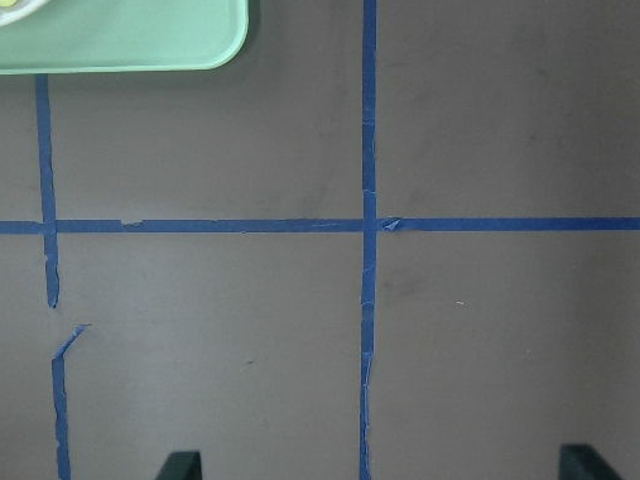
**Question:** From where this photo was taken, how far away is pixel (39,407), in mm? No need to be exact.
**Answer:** 468mm.

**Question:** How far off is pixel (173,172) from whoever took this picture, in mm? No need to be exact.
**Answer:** 446mm.

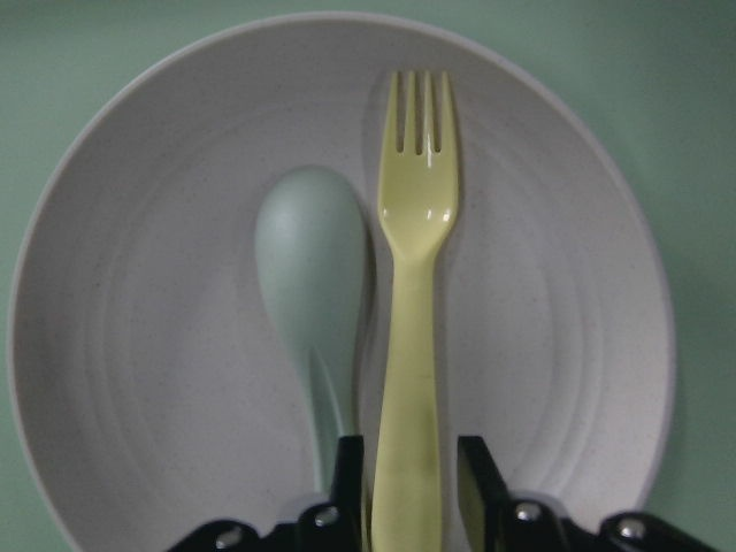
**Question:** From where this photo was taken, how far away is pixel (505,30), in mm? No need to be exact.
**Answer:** 177mm.

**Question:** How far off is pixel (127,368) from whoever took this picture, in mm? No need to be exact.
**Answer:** 184mm.

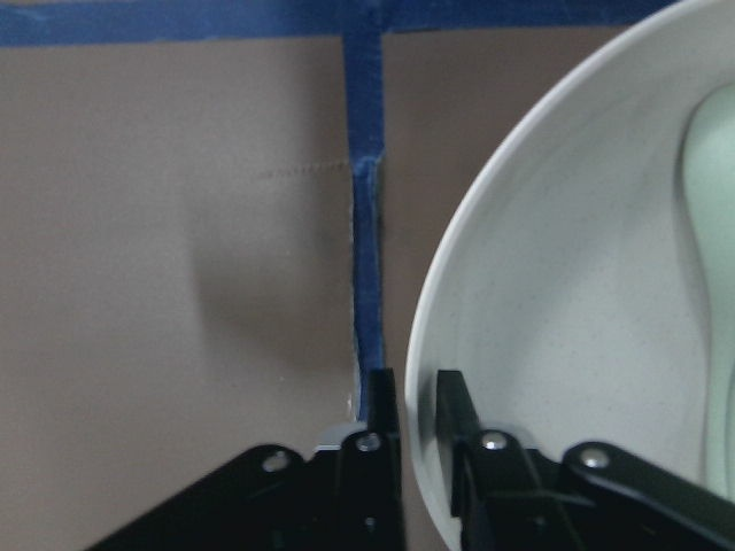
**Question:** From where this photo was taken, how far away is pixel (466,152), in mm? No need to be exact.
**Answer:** 153mm.

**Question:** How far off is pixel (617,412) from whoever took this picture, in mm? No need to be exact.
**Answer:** 181mm.

